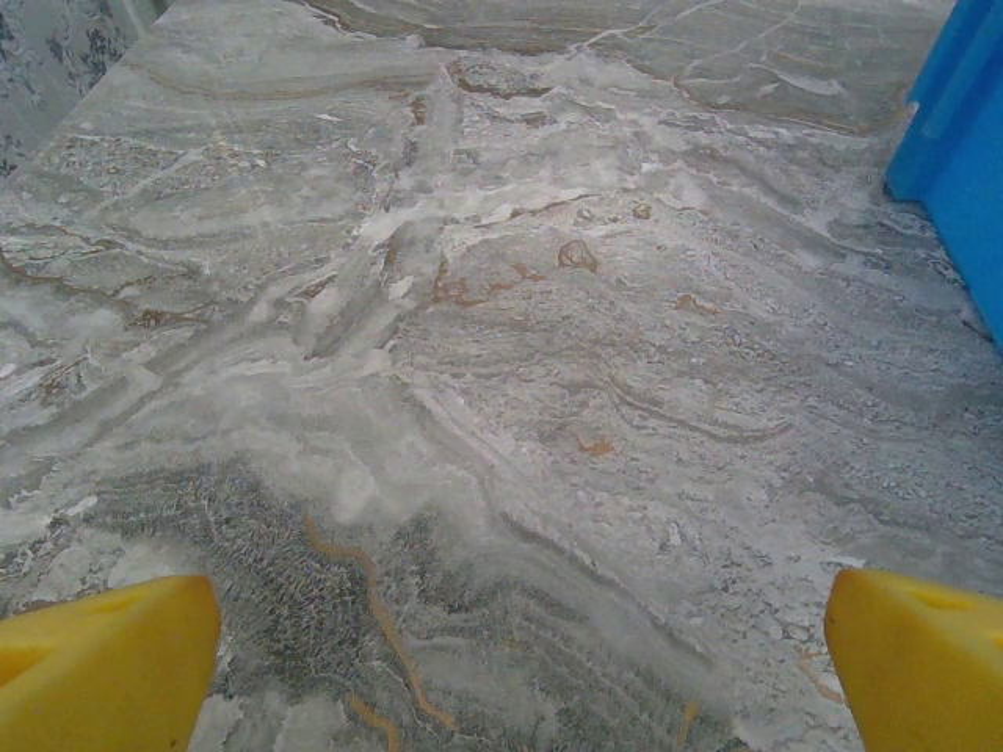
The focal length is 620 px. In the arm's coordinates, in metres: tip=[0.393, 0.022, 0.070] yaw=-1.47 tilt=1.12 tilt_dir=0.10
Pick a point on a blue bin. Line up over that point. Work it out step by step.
Blue bin: at (945, 168)
Where the gripper would land: (521, 686)
Offset right in the picture ~ 0.144 m
Offset up in the picture ~ 0.153 m
Picture right, in the arm's axes = (cos(yaw), sin(yaw)) = (cos(-1.47), sin(-1.47)) = (0.101, -0.995)
Picture up, in the arm's axes = (-sin(yaw), cos(yaw)) = (0.995, 0.101)
Move = offset right * picture right + offset up * picture up = 0.144 * (0.101, -0.995) + 0.153 * (0.995, 0.101) = (0.167, -0.128) m
Goal = tip + move = (0.393, 0.022) + (0.167, -0.128) = (0.560, -0.106) m
Distance to move = sqrt(0.167**2 + (-0.128)**2) = 0.210 m
Lined up to begin with (within 0.02 m)? 0.210 >= 0.02, so no
